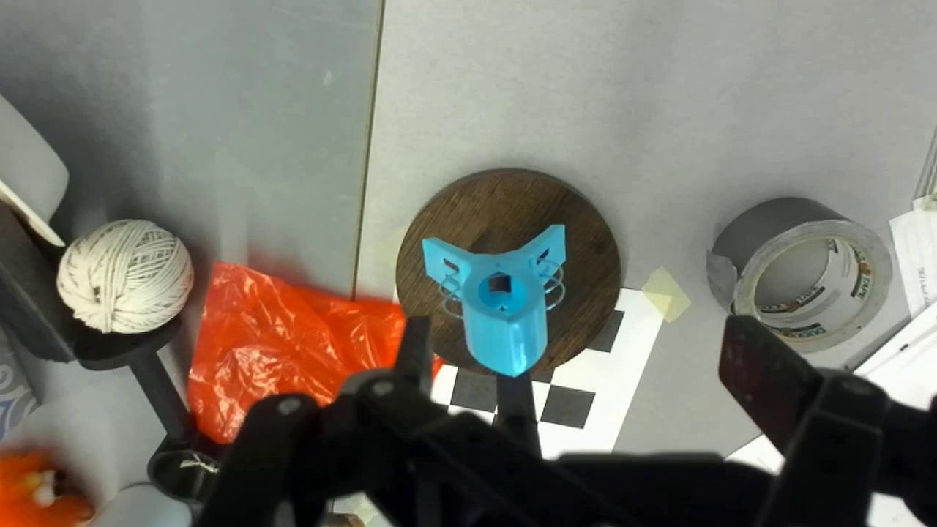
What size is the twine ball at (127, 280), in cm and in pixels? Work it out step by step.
Actual size: about 7.6 cm
Endpoints: (99, 227), (153, 329)
Size in the image = sqrt((153 - 99)^2 + (329 - 227)^2) = 115 px
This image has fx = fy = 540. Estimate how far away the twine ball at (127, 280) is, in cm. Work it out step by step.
Distance from the camera = focal length * actual size / size in the image = 540 * 7.6 / 115 = 35.7 cm
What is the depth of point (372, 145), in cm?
37.4
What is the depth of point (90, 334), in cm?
38.8
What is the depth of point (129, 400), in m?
0.470
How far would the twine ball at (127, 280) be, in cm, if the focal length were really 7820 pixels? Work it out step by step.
Distance from the camera = focal length * actual size / size in the image = 7820 * 7.6 / 115 = 516.8 cm
